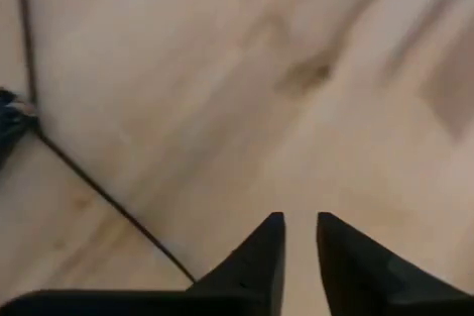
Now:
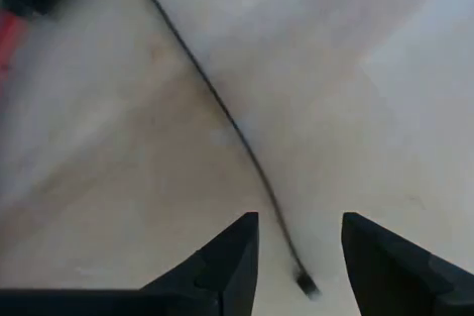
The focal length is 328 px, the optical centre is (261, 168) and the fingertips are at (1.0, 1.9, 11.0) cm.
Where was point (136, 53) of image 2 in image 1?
[62, 209]
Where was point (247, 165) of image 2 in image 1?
[178, 274]
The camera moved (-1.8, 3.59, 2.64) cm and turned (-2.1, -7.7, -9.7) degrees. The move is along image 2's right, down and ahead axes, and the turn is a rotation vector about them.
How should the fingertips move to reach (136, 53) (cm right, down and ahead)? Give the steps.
In image 1: (62, 209)
Lens distortion: small
With the camera's turn undone = (62, 209) rotated by (2.1, 7.7, 9.7) degrees = (116, 166)
Shift in y = 166 − 53 = 113 px
Pixels from centre = 166 − 168 = -2 px
Depth = (focal length × move down − pixels from centre × move ahead) / shift = (328 × 3.59 − (-2) × 2.64) / 113 = (1177.52 − (-5.28)) / 113 = 1182.8 / 113 = 10.5 cm
Right of the camera = (x − centre x) × depth / focal length = (136 − 261) × 10.5 / 328 = -4.0 cm
Down from the camera = (y − centre y) × depth / focal length = (53 − 168) × 10.5 / 328 = -3.7 cm
From the fingertips = (right, down, depth) − fingertips = (-4.0, -3.7, 10.5) − (1.0, 1.9, 11.0) = (-5.0, -5.6, -0.5) cm
Between the fingers? no
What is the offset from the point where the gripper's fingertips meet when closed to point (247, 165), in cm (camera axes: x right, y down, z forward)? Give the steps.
In image 1: (178, 274)
Lens distortion: small
With the camera's turn undone = (178, 274) rotated by (2.1, 7.7, 9.7) degrees = (209, 247)
Shift in y = 247 − 165 = 82 px
Pixels from centre = 247 − 168 = 79 px
Depth = (focal length × move down − pixels from centre × move ahead) / shift = (328 × 3.59 − 79 × 2.64) / 82 = (1177.52 − 208.56) / 82 = 968.96 / 82 = 11.8 cm
Right of the camera = (x − centre x) × depth / focal length = (247 − 261) × 11.8 / 328 = -0.5 cm
Down from the camera = (y − centre y) × depth / focal length = (165 − 168) × 11.8 / 328 = -0.1 cm
From the fingertips = (right, down, depth) − fingertips = (-0.5, -0.1, 11.8) − (1.0, 1.9, 11.0) = (-1.5, -2.0, 0.8) cm
Between the fingers? maybe
